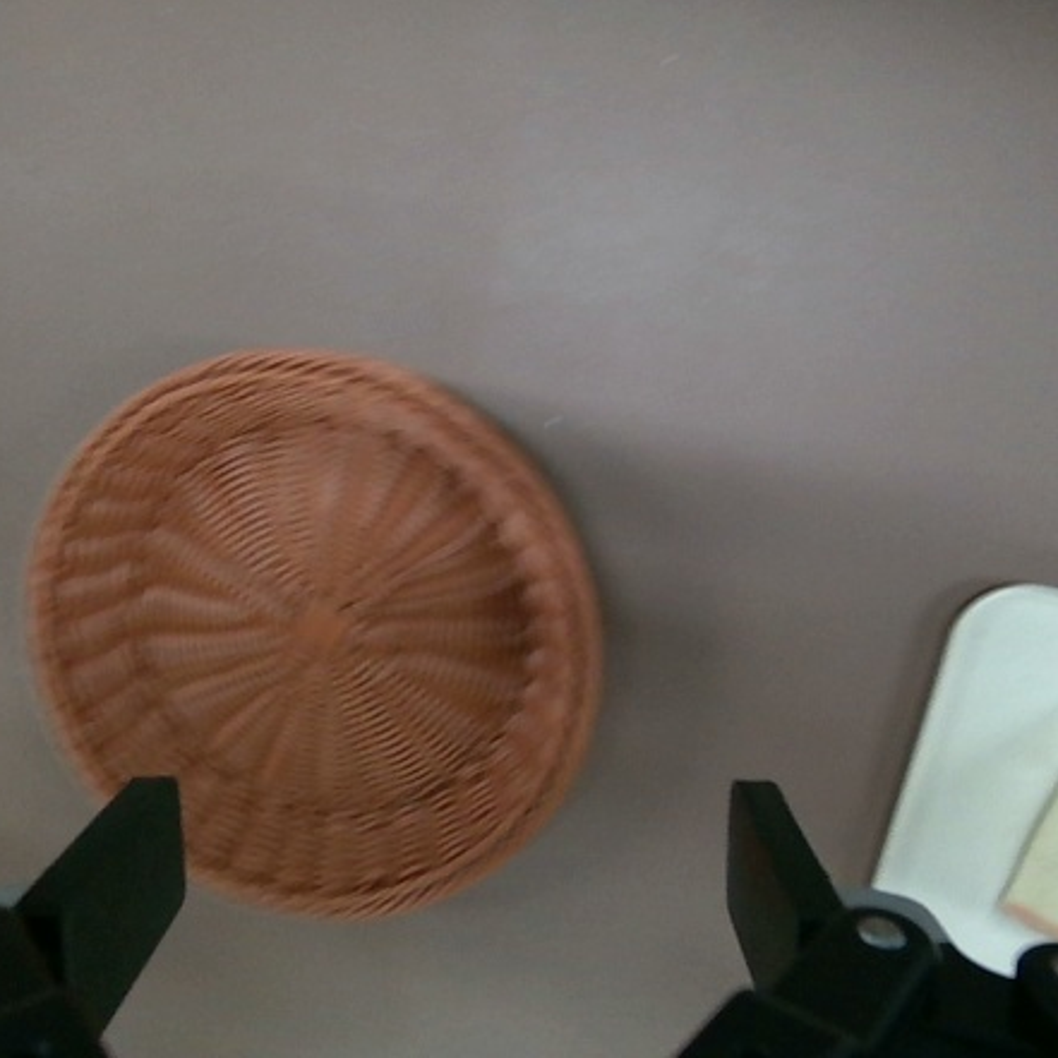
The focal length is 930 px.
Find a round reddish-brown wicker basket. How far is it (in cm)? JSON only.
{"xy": [315, 596], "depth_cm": 50.1}
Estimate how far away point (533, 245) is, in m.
0.47
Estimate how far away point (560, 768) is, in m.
0.46
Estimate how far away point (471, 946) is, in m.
0.54
